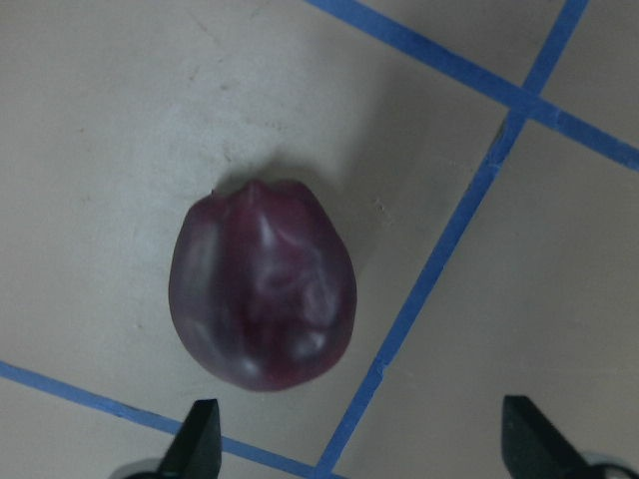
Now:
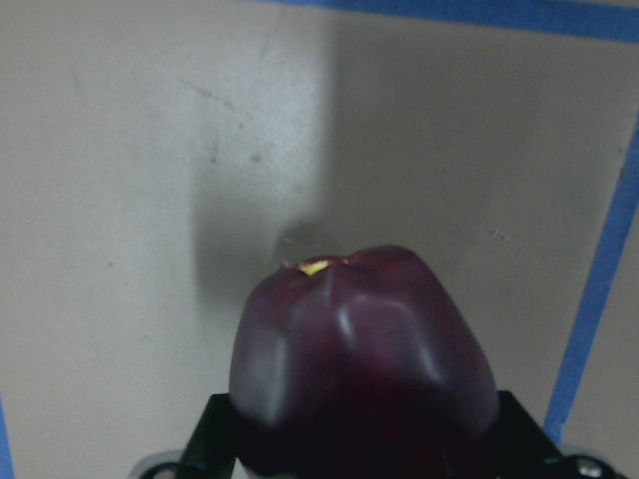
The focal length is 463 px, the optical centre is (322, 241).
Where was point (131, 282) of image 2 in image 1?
[93, 151]
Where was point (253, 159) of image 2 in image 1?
[221, 87]
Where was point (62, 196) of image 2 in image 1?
[64, 63]
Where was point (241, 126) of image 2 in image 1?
[220, 60]
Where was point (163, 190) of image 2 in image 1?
[145, 86]
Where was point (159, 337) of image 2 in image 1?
[99, 203]
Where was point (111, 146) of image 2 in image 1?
[117, 39]
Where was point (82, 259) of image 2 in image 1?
[60, 119]
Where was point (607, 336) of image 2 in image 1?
[432, 305]
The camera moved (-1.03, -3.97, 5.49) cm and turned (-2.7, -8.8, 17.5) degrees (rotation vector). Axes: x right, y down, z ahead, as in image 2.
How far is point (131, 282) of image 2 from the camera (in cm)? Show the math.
In image 1: (93, 151)
Lens distortion: small
Corrected for the turn = (93, 151) rotated by (2.7, 8.8, -17.5) degrees = (156, 194)
Disparity in y = 194 − 282 = -88 px
Pixels from centre = 194 − 241 = -47 px
Depth = (focal length × move down − pixels from centre × move ahead) ÷ disparity = (463 × (-3.97) − (-47) × 5.49) ÷ (-88) = (-1838.11 − (-258.03)) ÷ (-88) = -1580.08 ÷ (-88) = 18.0 cm
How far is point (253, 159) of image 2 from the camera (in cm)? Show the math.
In image 1: (221, 87)
Lens distortion: small
Corrected for the turn = (221, 87) rotated by (2.7, 8.8, -17.5) degrees = (248, 94)
Disparity in y = 94 − 159 = -65 px
Pixels from centre = 94 − 241 = -147 px
Depth = (focal length × move down − pixels from centre × move ahead) ÷ disparity = (463 × (-3.97) − (-147) × 5.49) ÷ (-65) = (-1838.11 − (-807.03)) ÷ (-65) = -1031.08 ÷ (-65) = 15.9 cm
